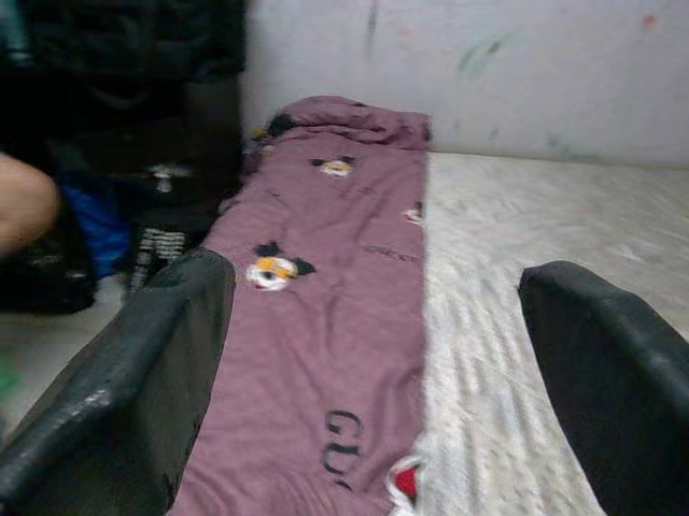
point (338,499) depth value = 415 millimetres
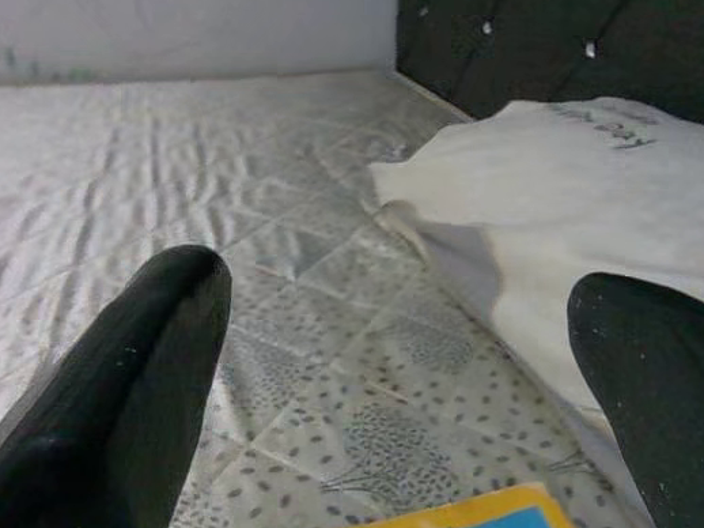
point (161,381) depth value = 73 millimetres
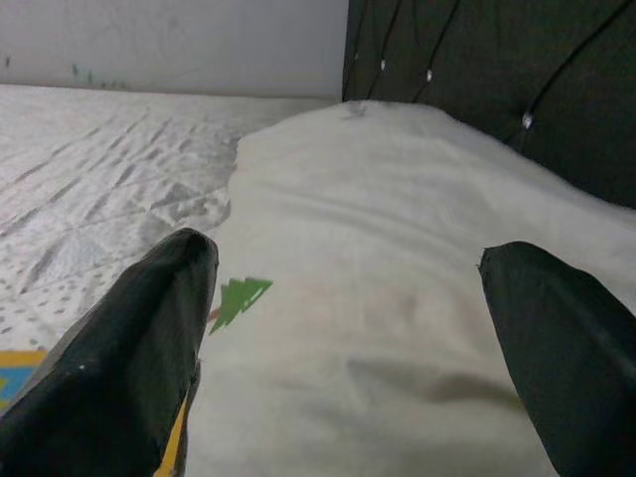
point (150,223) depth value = 554 millimetres
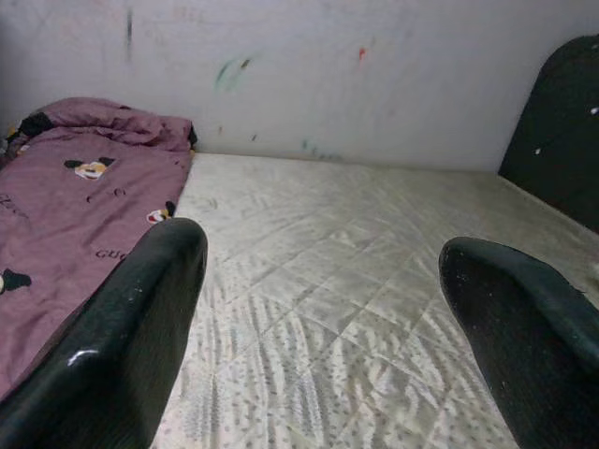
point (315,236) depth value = 936 millimetres
